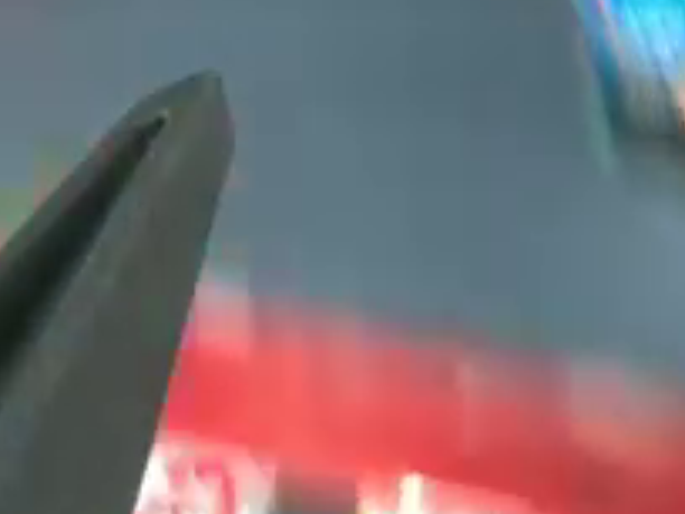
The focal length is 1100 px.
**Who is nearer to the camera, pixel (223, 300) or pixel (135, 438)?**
pixel (135, 438)

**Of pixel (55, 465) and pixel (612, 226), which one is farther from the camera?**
pixel (612, 226)

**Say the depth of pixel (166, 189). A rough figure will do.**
~11 centimetres

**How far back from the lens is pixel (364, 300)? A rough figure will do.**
~27 centimetres

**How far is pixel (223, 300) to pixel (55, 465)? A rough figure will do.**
~19 centimetres

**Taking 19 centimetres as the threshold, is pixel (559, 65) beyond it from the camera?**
yes

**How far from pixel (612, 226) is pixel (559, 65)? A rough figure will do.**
~6 centimetres

